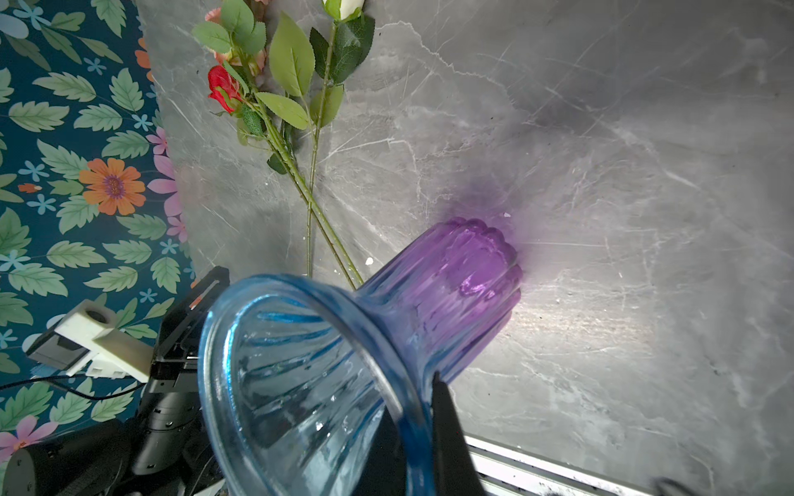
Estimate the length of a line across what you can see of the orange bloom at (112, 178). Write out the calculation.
Physical size ≈ 10.4 cm
Edges: (112, 158), (112, 214)
Size in the image = 214 − 158 = 56 px
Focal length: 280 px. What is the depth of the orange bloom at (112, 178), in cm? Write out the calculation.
Distance = focal length × physical size / size in the image = 280 × 10.4 / 56 = 52.0 cm
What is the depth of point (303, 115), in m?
0.315
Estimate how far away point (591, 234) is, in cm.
23.0
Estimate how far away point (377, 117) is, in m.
0.311
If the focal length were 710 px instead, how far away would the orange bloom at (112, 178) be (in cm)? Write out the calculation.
Distance = focal length × physical size / size in the image = 710 × 10.4 / 56 = 131.9 cm
